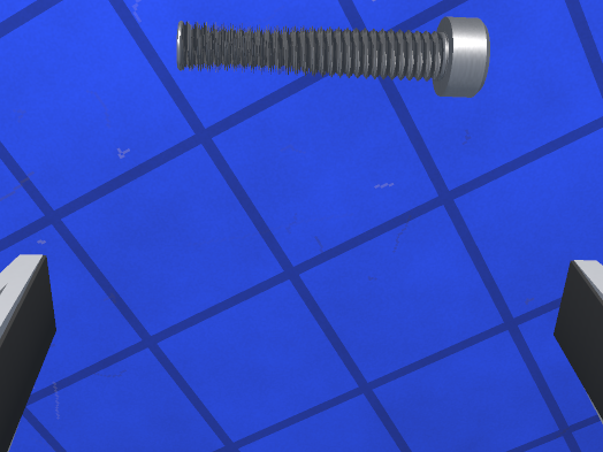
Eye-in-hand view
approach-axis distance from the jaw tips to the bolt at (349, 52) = 48 millimetres.
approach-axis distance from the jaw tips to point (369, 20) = 63 millimetres.
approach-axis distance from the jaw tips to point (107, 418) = 60 millimetres.
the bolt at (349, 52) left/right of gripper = Right.
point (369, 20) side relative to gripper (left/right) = Right.
